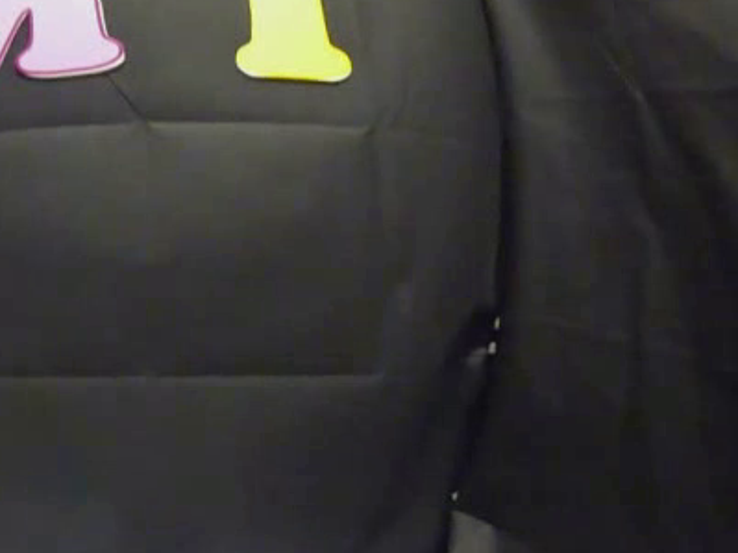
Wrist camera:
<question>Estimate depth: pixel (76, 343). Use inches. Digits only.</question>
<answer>30.2</answer>
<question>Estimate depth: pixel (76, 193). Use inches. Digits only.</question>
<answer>29.7</answer>
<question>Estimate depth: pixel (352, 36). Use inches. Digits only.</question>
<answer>35.6</answer>
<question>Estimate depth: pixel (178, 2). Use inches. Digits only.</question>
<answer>31.4</answer>
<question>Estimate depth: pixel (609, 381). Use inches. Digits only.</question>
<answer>32.9</answer>
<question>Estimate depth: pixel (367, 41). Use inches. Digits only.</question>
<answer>36.0</answer>
